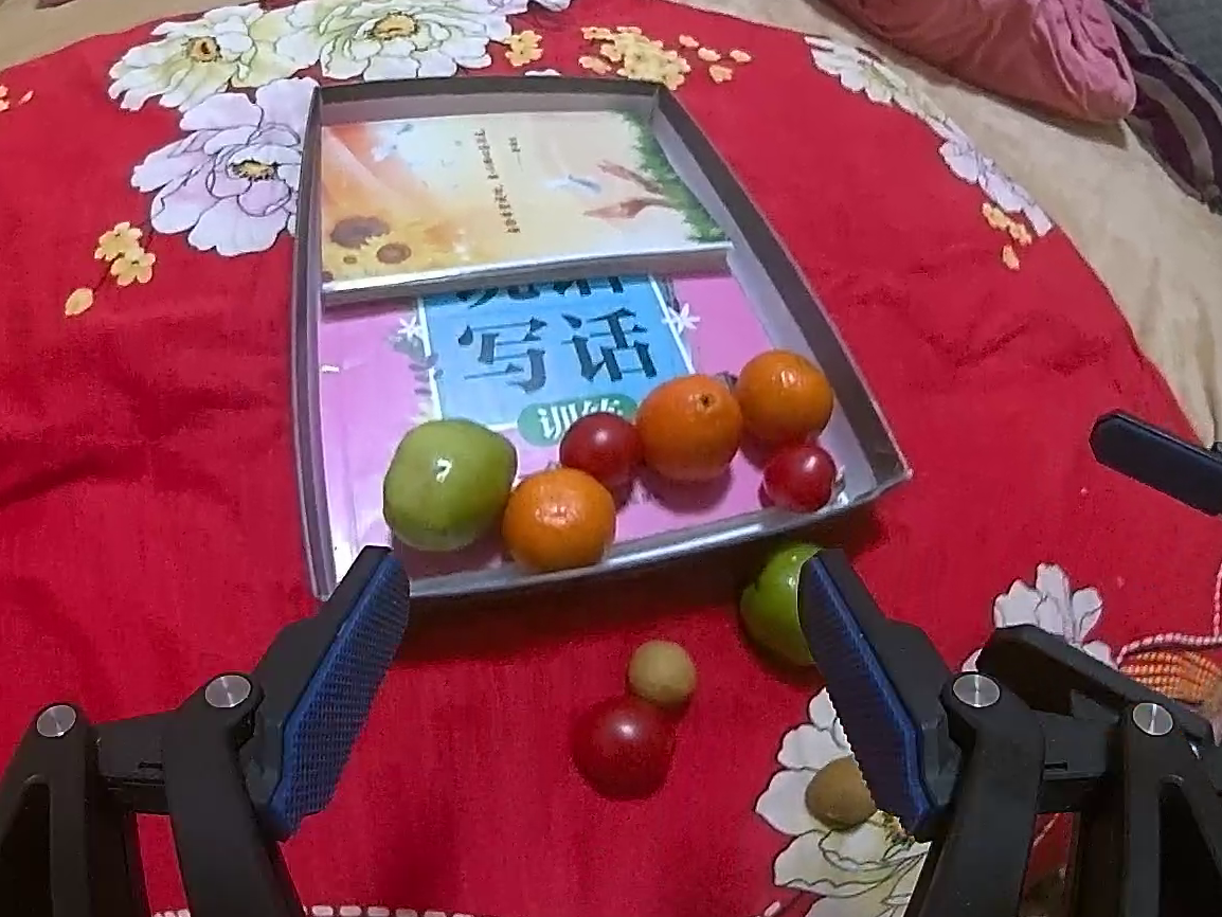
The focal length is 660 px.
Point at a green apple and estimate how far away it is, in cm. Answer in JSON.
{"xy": [449, 470], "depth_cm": 20.1}
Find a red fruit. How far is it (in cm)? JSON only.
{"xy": [623, 742], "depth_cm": 18.5}
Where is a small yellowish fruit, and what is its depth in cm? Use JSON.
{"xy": [663, 672], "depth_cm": 20.4}
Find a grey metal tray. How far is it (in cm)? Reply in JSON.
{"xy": [832, 338], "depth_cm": 28.8}
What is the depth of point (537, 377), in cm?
27.5
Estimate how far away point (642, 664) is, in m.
0.207
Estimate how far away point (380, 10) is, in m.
0.436
